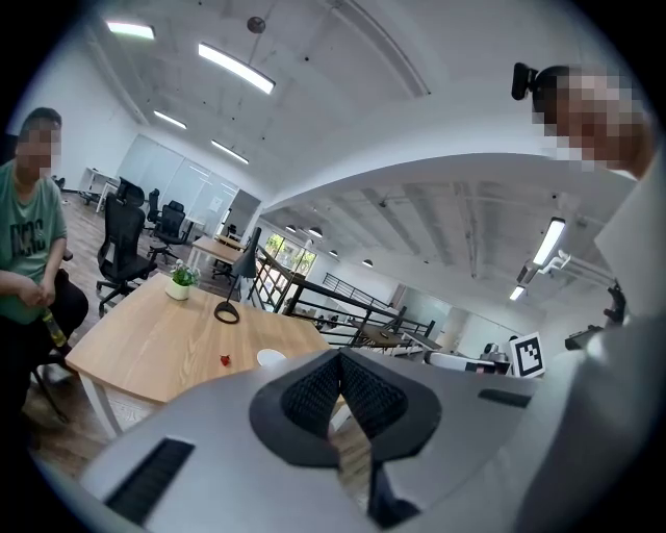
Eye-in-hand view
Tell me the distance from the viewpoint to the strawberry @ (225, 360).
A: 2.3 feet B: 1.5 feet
B: 1.5 feet

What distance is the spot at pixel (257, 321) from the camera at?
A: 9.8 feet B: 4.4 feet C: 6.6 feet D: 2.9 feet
D: 2.9 feet

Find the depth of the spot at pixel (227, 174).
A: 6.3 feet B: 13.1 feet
B: 13.1 feet

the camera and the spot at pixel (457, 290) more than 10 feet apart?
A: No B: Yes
B: Yes

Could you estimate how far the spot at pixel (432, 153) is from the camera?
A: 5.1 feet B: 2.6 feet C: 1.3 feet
B: 2.6 feet

